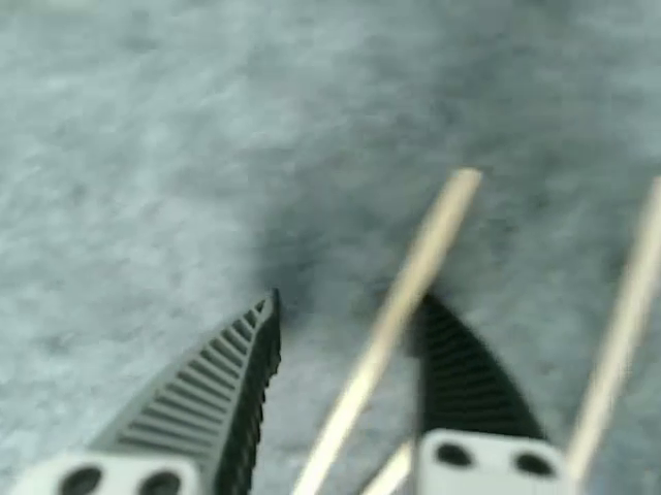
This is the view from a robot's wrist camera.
Prompt: Depth reading at the point at (185, 262), in centimetres?
Response: 14.1 cm.

Prompt: Compute the depth of the point at (316, 347) in camera coordinates. I need it in centimetres.
Response: 14.8 cm.

Prompt: the depth at the point at (623, 66), in centimetres?
Response: 11.9 cm.

Prompt: how far the point at (64, 383) from the point at (316, 347)
I need it in centimetres.
Response: 8.4 cm.

